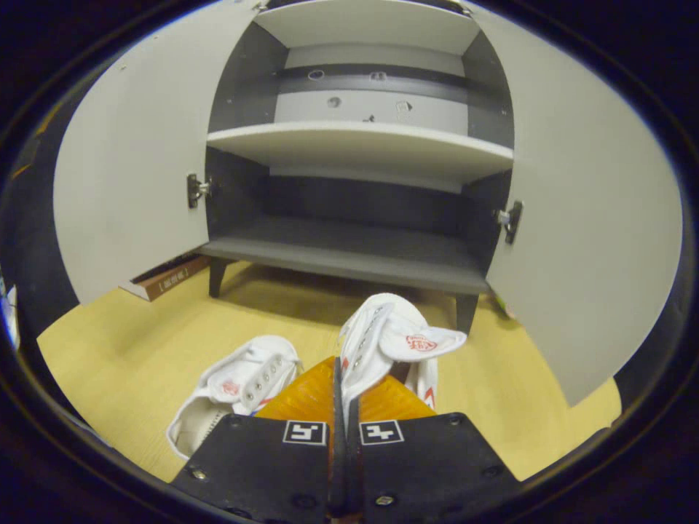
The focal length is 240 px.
farther target (the open shoe cabinet seen at [354, 250], pixel [330, 166]): pixel [330, 166]
distance camera to pixel [176, 231]: 11 inches
extra depth of pixel [310, 106] over pixel [316, 350]: 7 inches
more distant: pixel [223, 180] or pixel [399, 137]: pixel [223, 180]
spatial distance the open shoe cabinet seen at [354, 250] to pixel [316, 350]: 7 inches
